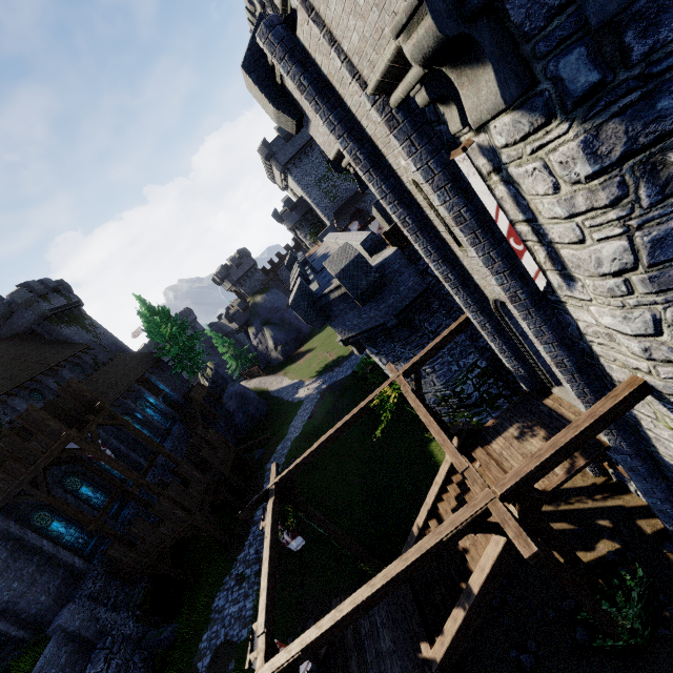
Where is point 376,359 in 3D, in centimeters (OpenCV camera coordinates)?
(210, 117, 1748)

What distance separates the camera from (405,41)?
11.6 feet

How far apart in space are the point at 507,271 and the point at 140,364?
4037 cm

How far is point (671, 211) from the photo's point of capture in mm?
3896

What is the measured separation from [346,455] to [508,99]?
23.0 metres

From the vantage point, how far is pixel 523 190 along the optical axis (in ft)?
16.0

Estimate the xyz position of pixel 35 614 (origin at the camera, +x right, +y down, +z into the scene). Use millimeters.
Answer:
(-15752, 14542, 17594)

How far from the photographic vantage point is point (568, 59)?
11.3 feet

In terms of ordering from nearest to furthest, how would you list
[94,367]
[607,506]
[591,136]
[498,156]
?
[591,136], [498,156], [607,506], [94,367]

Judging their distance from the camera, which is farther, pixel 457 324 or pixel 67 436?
pixel 67 436

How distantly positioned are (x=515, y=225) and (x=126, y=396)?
34.8m

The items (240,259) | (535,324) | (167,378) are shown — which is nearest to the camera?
(535,324)

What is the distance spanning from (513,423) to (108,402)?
1261 inches

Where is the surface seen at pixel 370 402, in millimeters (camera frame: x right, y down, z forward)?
(1208, 2324, 11898)

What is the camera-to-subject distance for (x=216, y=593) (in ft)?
58.1

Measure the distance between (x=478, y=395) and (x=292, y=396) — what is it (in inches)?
1074

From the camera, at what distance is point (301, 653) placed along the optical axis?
677 centimetres

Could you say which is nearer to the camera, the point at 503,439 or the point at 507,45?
the point at 507,45

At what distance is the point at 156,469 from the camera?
2830 centimetres

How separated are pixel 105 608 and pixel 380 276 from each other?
895 inches

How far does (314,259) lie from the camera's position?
3716cm

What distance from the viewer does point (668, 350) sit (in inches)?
200

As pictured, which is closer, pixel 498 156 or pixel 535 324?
pixel 498 156
